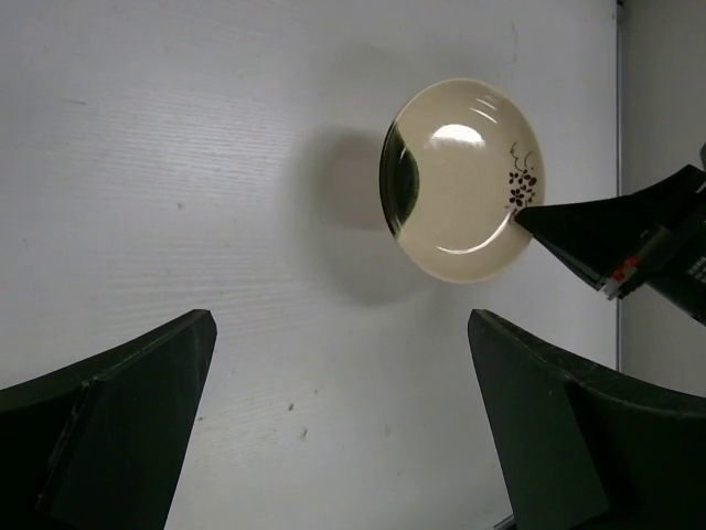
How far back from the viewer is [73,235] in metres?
0.253

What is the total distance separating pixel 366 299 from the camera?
1.257 feet

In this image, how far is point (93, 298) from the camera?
260mm

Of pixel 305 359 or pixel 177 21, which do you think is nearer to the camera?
pixel 177 21

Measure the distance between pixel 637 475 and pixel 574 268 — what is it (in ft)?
0.995

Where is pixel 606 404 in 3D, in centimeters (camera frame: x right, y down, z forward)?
(4.1, 2.2, 7.0)

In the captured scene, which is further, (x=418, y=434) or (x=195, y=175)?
(x=418, y=434)

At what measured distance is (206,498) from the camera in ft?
0.997

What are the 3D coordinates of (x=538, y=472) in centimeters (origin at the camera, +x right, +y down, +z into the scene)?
(4.1, 4.5, 9.5)

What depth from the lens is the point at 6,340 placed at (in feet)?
0.776

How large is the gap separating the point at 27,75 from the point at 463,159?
0.287 metres

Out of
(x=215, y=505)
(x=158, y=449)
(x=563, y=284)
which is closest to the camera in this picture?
(x=158, y=449)

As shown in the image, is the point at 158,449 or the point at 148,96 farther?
the point at 148,96

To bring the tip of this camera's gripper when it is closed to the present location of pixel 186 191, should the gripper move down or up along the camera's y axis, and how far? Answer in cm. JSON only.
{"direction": "up", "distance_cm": 7.0}

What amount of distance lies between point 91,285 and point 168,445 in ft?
0.610

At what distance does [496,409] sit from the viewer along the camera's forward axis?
12.2cm

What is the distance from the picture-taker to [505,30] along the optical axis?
489mm

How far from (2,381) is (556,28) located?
2.187ft

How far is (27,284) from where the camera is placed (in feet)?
0.791

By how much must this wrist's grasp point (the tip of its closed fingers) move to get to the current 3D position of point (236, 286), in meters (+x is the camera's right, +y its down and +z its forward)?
(-0.081, -0.005, 0.163)

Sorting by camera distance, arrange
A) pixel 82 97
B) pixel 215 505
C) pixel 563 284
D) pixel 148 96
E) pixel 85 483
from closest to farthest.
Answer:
pixel 85 483 < pixel 82 97 < pixel 148 96 < pixel 215 505 < pixel 563 284

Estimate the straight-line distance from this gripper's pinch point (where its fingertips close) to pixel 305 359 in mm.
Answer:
209

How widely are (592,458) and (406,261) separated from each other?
0.339 metres

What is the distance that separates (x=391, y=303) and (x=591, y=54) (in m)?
0.498

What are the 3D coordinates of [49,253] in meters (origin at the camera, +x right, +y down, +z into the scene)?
(-0.177, -0.010, 0.247)

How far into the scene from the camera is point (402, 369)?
0.410 meters

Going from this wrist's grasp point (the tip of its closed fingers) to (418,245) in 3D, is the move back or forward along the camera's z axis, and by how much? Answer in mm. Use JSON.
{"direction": "forward", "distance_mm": 171}
